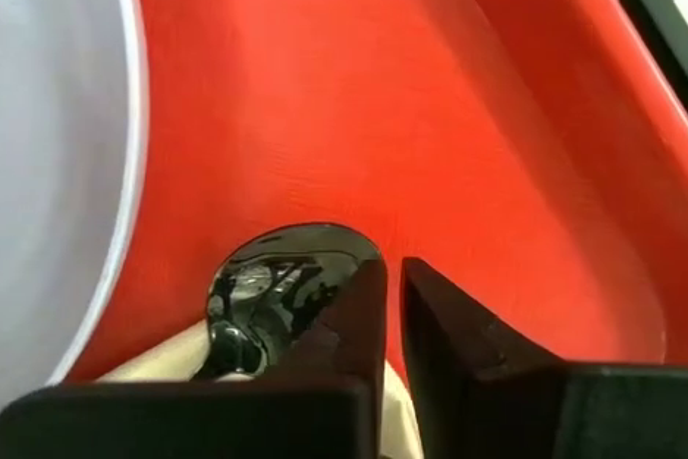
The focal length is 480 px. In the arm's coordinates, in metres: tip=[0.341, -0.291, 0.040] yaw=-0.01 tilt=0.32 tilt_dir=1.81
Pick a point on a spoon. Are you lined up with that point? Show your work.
Spoon: pixel (280, 277)
Spot straight below the gripper: (385, 252)
Offset right in the image ≈ -0.028 m
Offset up in the image ≈ -0.004 m
Image right, in the arm's axes = (cos(yaw), sin(yaw)) = (cos(-0.01), sin(-0.01)) = (1.000, -0.010)
Image up, in the arm's axes = (-sin(yaw), cos(yaw)) = (0.010, 1.000)
Move = offset right × image right + offset up × image up = -0.028 × (1.000, -0.010) + (-0.004) × (0.010, 1.000) = (-0.028, -0.004) m
Goal = tip + move = (0.341, -0.291) + (-0.028, -0.004) = (0.313, -0.295) m
Length of the move = √((-0.028)² + (-0.004)²) = 0.028 m
Lined up (within 0.02 m)? 0.028 ≥ 0.02, so no
